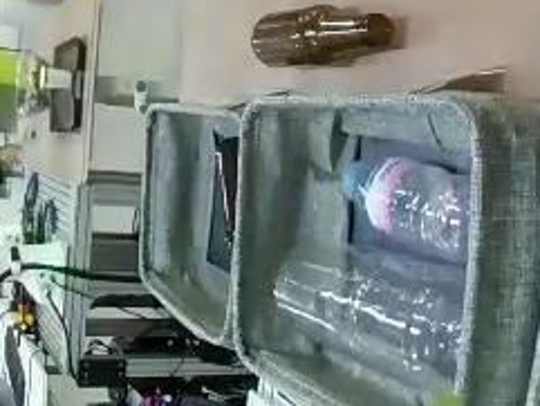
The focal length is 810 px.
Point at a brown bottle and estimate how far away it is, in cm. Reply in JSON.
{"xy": [312, 34], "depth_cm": 67.3}
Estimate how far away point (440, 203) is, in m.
0.535
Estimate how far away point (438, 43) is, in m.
0.576
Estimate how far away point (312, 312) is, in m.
0.689
